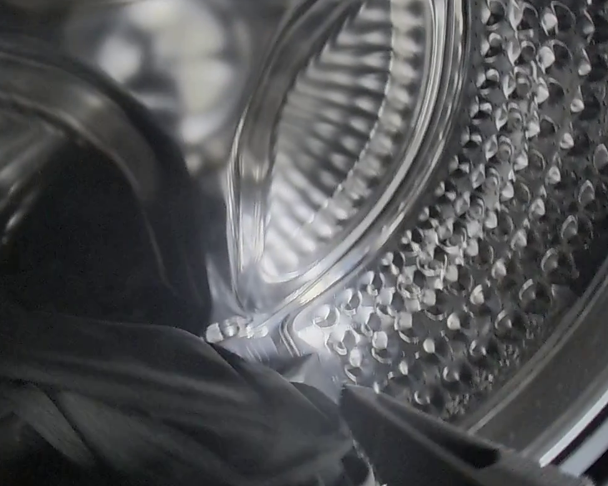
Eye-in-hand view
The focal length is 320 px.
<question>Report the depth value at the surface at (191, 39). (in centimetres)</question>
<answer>The depth is 15.6 centimetres.</answer>
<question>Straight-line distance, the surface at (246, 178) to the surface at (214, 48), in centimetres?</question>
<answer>Around 8.9 centimetres, point to point.</answer>
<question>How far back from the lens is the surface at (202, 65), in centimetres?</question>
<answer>16.5 centimetres or so.</answer>
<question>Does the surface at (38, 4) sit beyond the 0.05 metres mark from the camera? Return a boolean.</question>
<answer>true</answer>
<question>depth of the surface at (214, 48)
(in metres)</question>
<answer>I'd say 0.164 metres.</answer>
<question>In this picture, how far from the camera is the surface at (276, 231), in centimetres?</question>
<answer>Roughly 25.4 centimetres.</answer>
